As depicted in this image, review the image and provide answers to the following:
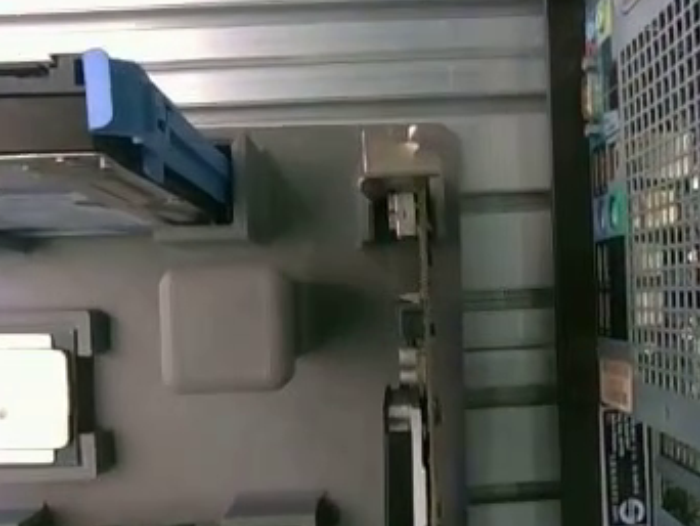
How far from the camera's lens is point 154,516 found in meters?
0.323

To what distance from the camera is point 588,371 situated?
0.306 meters

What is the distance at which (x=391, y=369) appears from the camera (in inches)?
12.71

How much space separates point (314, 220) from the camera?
12.88 inches

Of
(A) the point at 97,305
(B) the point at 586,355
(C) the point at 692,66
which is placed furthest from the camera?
(A) the point at 97,305

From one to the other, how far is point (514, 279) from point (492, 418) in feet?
0.191

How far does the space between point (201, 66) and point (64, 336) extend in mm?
121

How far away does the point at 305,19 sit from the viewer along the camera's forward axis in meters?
0.337

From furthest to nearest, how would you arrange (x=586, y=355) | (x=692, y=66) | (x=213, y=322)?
(x=586, y=355) → (x=692, y=66) → (x=213, y=322)

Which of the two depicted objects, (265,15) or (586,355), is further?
(265,15)

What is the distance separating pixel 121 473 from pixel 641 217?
221 millimetres

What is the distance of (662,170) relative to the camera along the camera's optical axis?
0.236 meters

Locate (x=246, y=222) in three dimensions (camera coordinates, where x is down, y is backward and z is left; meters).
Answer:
(-0.014, -0.289, 0.036)

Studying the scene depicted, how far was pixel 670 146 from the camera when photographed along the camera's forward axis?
8.94 inches

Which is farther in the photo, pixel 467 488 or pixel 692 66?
pixel 467 488

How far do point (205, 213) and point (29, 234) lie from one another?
0.267 feet

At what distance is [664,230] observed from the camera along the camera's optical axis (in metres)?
0.235

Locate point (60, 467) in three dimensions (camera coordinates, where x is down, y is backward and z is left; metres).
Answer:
(0.079, -0.313, 0.111)

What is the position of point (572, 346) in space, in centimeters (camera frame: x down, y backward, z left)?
(3.3, -30.8, -8.7)

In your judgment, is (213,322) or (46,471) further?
(46,471)

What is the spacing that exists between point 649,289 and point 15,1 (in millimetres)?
273

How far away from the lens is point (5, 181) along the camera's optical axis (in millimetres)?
201

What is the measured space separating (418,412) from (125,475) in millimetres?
141
